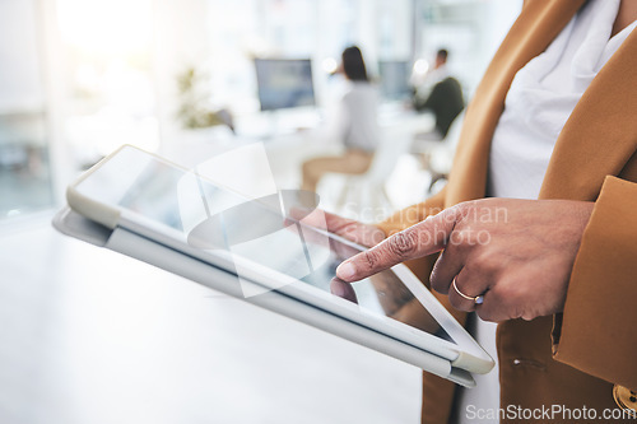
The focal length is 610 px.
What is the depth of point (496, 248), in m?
0.711
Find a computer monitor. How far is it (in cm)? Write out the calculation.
Location: (284, 83)
Edges: (256, 78), (314, 88)
Apparent size = sqrt((314 - 256)^2 + (88 - 78)^2) = 59 px
Actual size ≈ 45.6 cm
Depth = focal length * actual size / apparent size = 610 * 45.6 / 59 = 471.5 cm
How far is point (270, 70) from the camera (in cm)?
463.4
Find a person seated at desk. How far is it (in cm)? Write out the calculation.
Location: (350, 125)
Edges: (315, 190), (359, 50)
Apparent size = sqrt((359 - 315)^2 + (190 - 50)^2) = 147 px
Actual size ≈ 108.6 cm
Depth = focal length * actual size / apparent size = 610 * 108.6 / 147 = 450.7 cm
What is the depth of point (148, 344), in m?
2.699
